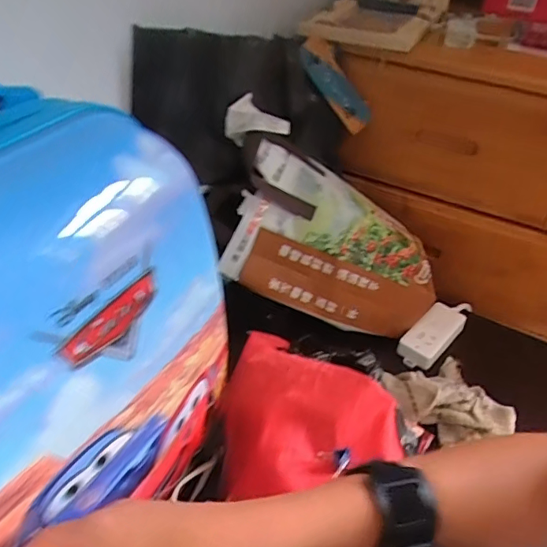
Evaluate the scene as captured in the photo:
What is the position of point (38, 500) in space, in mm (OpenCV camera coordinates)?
(-142, 137, 304)

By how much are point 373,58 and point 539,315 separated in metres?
0.530

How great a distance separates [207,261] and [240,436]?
0.232m

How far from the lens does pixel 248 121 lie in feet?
2.231

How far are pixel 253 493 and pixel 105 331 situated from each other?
0.884ft

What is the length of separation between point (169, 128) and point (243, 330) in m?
0.277

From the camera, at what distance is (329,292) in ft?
2.438

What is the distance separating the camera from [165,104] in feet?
2.018

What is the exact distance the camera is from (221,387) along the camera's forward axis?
20.81 inches

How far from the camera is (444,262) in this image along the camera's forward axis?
0.878 m

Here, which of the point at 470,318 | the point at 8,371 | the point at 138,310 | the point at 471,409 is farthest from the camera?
the point at 470,318

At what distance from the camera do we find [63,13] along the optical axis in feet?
1.788

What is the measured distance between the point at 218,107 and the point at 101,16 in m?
0.185

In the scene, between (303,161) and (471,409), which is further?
(303,161)

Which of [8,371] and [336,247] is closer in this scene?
[8,371]

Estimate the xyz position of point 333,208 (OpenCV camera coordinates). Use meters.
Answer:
(0.089, -0.096, 0.743)

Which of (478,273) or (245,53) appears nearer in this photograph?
(245,53)

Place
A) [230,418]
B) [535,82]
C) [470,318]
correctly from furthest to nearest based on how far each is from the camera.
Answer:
1. [470,318]
2. [535,82]
3. [230,418]

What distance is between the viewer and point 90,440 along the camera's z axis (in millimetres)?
334

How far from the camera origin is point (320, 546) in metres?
0.261

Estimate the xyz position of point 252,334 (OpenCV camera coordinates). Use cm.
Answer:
(-2.8, 8.1, 66.4)

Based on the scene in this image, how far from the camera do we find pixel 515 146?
0.728 meters

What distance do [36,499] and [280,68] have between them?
642 millimetres
